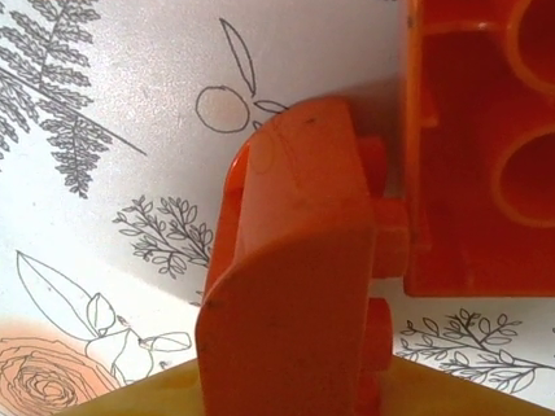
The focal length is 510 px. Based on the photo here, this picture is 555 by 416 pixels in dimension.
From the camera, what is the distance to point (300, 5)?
67 mm

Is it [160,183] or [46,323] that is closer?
[160,183]

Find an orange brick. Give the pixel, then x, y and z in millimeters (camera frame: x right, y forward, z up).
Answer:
(289, 263), at (1, 52, -6)

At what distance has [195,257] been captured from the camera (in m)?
0.096

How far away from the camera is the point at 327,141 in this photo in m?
0.064

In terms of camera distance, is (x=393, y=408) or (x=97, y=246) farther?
(x=97, y=246)

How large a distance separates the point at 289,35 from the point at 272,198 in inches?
1.04

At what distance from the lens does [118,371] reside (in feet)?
0.390

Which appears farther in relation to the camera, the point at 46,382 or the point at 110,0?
the point at 46,382

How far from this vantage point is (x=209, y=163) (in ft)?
0.275

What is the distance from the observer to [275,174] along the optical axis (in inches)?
2.42

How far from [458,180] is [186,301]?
0.200 feet

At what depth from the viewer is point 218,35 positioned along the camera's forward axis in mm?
71

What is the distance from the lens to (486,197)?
6.3cm

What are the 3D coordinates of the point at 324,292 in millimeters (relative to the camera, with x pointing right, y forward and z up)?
(5, 54, -9)

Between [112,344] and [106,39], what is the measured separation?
6.8 cm

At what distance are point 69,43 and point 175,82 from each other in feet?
0.055

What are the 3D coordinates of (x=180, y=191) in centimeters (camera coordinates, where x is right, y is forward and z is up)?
(-1.7, 8.8, 0.3)
